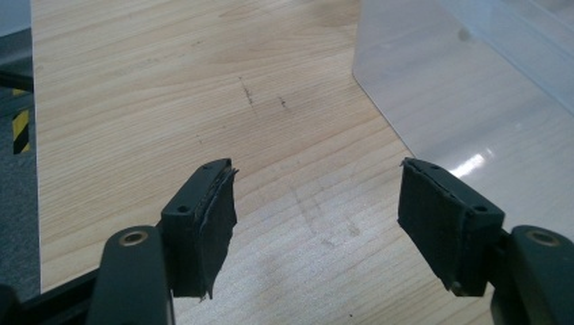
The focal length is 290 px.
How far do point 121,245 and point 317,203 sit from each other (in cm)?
12.1

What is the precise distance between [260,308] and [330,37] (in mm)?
205

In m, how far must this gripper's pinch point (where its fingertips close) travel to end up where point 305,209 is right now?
0.061

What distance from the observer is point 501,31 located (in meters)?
0.097

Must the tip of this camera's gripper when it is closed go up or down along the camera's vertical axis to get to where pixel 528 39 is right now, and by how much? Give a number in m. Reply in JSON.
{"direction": "up", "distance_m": 0.044}

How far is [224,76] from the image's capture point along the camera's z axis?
0.225 metres

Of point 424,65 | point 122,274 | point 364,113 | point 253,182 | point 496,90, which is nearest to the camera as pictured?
point 122,274

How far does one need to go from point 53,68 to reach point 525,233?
1.028ft

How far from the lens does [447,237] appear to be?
0.076m

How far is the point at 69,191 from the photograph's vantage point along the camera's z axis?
0.597ft

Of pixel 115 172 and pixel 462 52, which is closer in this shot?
pixel 462 52

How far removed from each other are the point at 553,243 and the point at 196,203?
3.12 inches

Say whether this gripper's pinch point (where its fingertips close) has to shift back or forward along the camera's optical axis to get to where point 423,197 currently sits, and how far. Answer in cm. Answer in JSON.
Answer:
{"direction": "back", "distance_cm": 2.4}

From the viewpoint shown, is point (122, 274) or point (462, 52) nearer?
point (122, 274)

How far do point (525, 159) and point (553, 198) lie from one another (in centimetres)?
1.8

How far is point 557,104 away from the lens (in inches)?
3.79

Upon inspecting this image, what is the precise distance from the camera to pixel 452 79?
0.132 meters

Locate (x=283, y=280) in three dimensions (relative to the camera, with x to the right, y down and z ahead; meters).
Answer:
(-0.001, 0.062, 0.151)

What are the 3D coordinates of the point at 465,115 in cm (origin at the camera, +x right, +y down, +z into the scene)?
(8.3, -2.1, 13.5)

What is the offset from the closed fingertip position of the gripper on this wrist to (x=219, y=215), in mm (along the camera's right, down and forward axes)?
(-29, 9, -29)

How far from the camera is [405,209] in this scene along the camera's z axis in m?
0.102

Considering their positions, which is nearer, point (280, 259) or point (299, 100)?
point (280, 259)

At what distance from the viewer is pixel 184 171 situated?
0.186 metres

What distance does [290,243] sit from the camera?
161 mm

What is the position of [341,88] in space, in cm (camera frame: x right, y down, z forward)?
(4.0, -5.3, 21.3)

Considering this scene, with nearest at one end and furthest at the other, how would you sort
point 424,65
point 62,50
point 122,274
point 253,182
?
point 122,274 → point 424,65 → point 253,182 → point 62,50

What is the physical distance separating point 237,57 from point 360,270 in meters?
0.180
